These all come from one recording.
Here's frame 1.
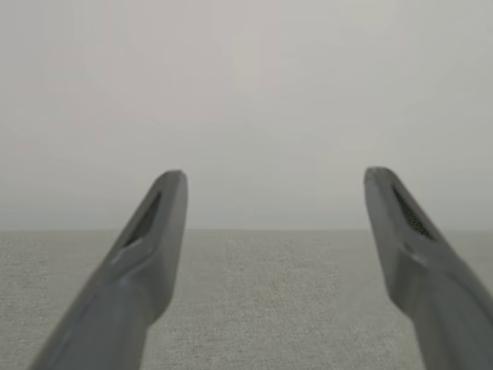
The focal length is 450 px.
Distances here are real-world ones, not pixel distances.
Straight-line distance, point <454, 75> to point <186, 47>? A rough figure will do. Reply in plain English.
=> I'd say 320 millimetres.
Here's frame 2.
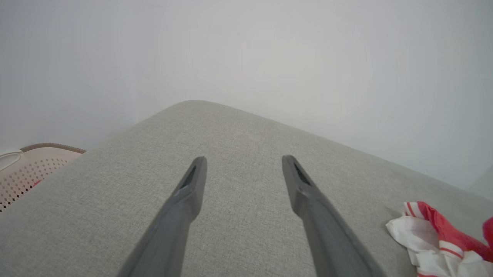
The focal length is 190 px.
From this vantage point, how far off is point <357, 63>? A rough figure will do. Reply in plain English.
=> Approximately 481 millimetres.
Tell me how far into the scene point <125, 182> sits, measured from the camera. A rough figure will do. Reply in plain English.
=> Estimated at 251 millimetres.
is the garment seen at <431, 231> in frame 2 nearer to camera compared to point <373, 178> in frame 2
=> Yes.
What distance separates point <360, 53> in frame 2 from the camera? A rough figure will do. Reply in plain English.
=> Around 470 millimetres.
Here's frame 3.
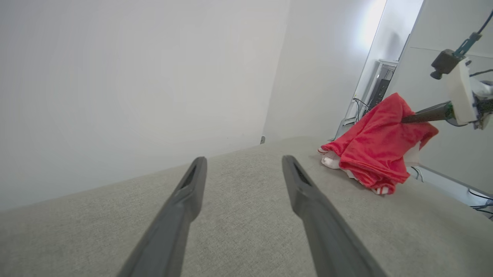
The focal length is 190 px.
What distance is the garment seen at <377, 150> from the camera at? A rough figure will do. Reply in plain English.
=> That's 360 millimetres.
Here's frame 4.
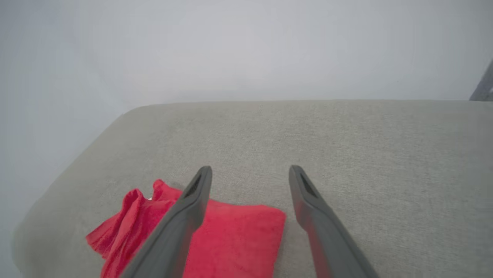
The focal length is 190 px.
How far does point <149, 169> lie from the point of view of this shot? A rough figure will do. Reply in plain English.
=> Maybe 385 millimetres.
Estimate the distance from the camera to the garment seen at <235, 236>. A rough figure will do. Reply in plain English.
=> 207 millimetres or so.
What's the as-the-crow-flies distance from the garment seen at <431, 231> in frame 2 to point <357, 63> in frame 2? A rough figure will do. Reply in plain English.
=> ~396 millimetres
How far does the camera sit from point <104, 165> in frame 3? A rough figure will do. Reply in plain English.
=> It's 381 millimetres away.
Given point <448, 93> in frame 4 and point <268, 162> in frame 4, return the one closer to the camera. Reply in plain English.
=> Point <268, 162> in frame 4.
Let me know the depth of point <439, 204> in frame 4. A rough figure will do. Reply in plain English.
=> I'd estimate 210 millimetres.
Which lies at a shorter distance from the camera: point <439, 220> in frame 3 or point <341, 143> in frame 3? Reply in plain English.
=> Point <439, 220> in frame 3 is the nearer one.
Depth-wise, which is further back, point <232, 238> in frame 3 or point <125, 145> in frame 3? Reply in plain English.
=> Point <125, 145> in frame 3 is more distant.
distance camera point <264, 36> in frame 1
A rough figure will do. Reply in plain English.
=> That's 459 millimetres.
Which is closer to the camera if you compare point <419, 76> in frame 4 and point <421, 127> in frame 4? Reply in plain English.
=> Should be point <421, 127> in frame 4.
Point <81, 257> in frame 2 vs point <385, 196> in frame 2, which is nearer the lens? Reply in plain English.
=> point <81, 257> in frame 2
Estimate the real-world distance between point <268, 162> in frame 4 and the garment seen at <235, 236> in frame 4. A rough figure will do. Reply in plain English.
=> They're about 130 millimetres apart.
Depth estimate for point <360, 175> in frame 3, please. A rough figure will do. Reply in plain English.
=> Maybe 335 millimetres.
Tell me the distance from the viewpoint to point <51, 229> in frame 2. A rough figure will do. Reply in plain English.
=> Roughly 184 millimetres.
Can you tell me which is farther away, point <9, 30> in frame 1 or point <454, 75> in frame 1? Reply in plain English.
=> Point <454, 75> in frame 1 lies farther out.
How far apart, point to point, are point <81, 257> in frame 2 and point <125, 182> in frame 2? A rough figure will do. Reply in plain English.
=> Around 97 millimetres, point to point.
